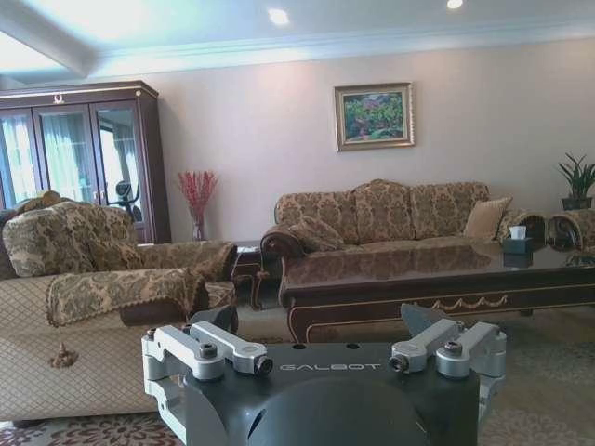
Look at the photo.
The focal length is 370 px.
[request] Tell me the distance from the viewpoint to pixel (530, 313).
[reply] approx. 2.48 metres
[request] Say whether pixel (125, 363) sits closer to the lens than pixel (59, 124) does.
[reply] yep
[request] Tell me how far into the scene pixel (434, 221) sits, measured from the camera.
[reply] approx. 3.44 metres
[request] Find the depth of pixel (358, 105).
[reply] approx. 3.68 metres
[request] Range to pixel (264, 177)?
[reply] approx. 3.75 metres
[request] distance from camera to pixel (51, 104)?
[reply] approx. 3.26 metres
